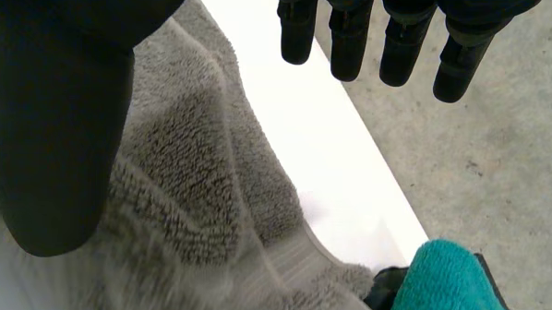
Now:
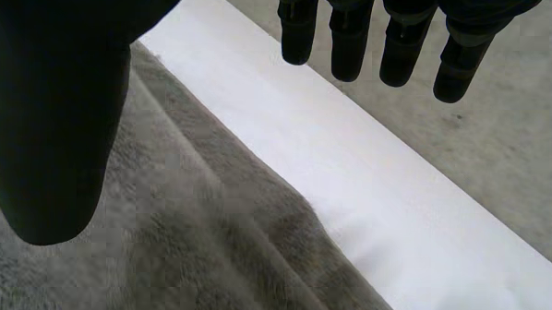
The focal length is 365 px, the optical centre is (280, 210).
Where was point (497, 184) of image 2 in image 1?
[396, 133]
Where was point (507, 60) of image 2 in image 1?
[442, 23]
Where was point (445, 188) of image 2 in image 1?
[354, 120]
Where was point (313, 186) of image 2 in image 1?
[241, 48]
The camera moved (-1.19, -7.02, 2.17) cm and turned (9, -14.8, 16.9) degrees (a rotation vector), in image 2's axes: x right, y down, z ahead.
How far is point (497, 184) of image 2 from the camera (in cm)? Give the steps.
Match in image 1: (396, 133)
Lens distortion: small
Corrected for the turn = (396, 133) rotated by (-9, 14.8, -16.9) degrees = (482, 138)
Shift in y = 138 - 184 = -46 px
Pixels from centre = 138 - 210 = -72 px
Depth = (focal length * move down - pixels from centre * move ahead) / shift = (365 * (-7.02) - (-72) * 2.17) / (-46) = (-2562.3 - (-156.24)) / (-46) = -2406.06 / (-46) = 52.3 cm
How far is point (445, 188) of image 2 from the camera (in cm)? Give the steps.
Match in image 1: (354, 120)
Lens distortion: small
Corrected for the turn = (354, 120) rotated by (-9, 14.8, -16.9) degrees = (431, 141)
Shift in y = 141 - 188 = -47 px
Pixels from centre = 141 - 210 = -69 px
Depth = (focal length * move down - pixels from centre * move ahead) / shift = (365 * (-7.02) - (-69) * 2.17) / (-47) = (-2562.3 - (-149.73)) / (-47) = -2412.57 / (-47) = 51.3 cm
